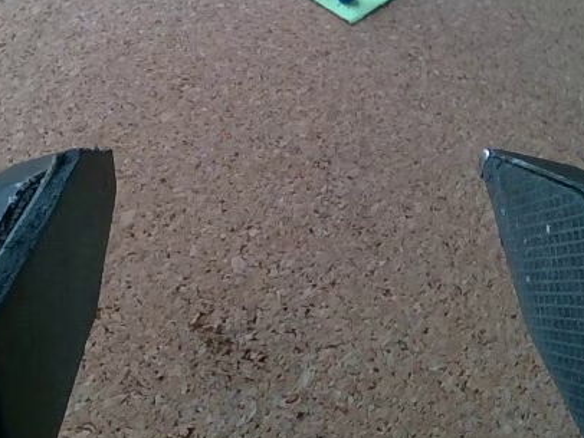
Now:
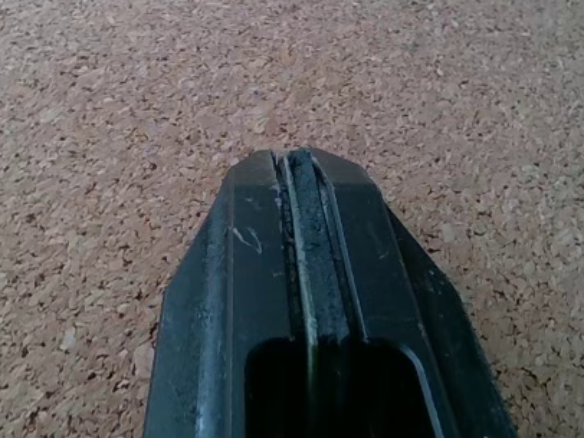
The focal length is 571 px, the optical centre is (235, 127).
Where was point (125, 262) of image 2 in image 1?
[223, 210]
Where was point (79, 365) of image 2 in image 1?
[200, 264]
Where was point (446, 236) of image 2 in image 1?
[417, 209]
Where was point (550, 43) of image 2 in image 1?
[499, 90]
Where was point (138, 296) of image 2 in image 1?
[232, 230]
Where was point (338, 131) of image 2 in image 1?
[354, 140]
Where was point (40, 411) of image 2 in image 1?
[181, 286]
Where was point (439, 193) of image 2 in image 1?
[415, 183]
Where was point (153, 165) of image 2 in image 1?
[236, 154]
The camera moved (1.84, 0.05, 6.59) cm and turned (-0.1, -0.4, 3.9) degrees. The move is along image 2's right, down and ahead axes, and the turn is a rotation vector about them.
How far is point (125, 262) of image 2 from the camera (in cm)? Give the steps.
Same point in image 1: (223, 210)
Lens distortion: small
With the camera's turn undone = (223, 210) rotated by (0.1, 0.4, -3.9) degrees = (233, 209)
Parallax in x = 233 − 125 = 108 px
Pixels from centre = 233 − 235 = -2 px
Depth = (focal length × move right − pixels from centre × move ahead) ÷ parallax = (571 × 1.84 − (-2) × 6.59) ÷ 108 = (1050.64 − (-13.18)) ÷ 108 = 1063.82 ÷ 108 = 9.9 cm
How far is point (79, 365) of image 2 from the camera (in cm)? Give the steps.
Same point in image 1: (200, 264)
Lens distortion: small
With the camera's turn undone = (200, 264) rotated by (0.1, 0.4, -3.9) degrees = (213, 265)
Parallax in x = 213 − 79 = 134 px
Pixels from centre = 213 − 235 = -22 px
Depth = (focal length × move right − pixels from centre × move ahead) ÷ parallax = (571 × 1.84 − (-22) × 6.59) ÷ 134 = (1050.64 − (-144.98)) ÷ 134 = 1195.62 ÷ 134 = 8.9 cm
